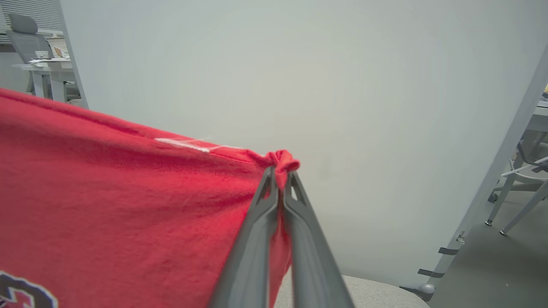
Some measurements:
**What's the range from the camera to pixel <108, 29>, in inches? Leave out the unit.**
22.4

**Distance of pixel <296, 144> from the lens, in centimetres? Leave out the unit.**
54.3

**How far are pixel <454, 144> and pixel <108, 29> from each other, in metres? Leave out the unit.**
0.915

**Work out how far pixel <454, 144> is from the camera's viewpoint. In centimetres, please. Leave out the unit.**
43.3

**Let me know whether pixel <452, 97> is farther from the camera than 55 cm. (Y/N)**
N

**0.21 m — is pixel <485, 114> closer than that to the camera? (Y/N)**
N

